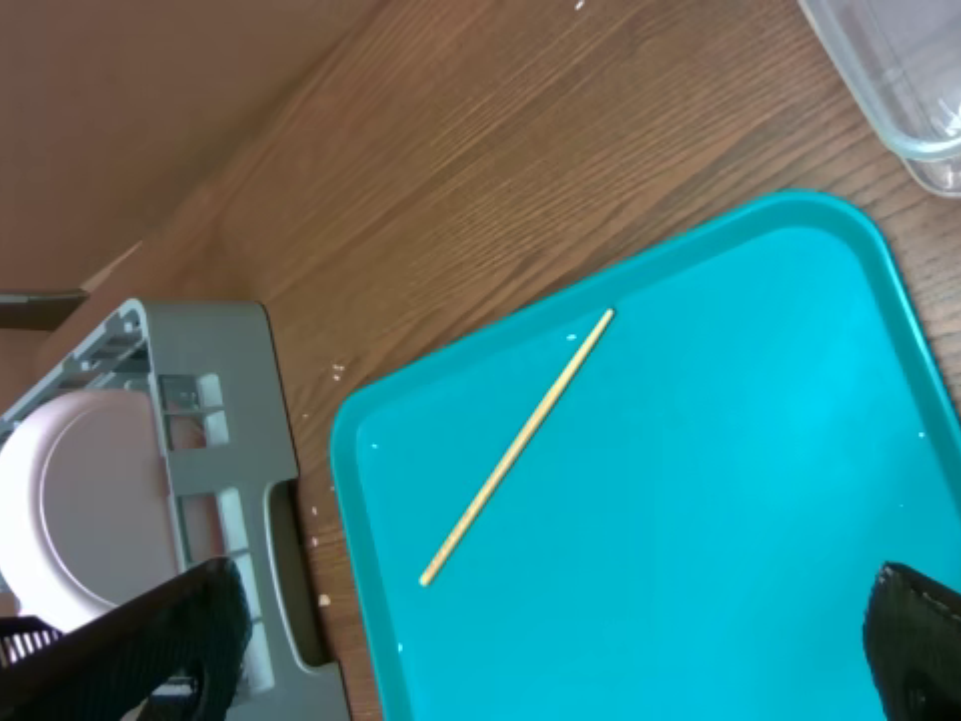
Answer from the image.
the teal tray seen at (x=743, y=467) along-axis distance ahead of gripper	214 millimeters
L/R offset from the gripper to the teal tray	Right 98 millimeters
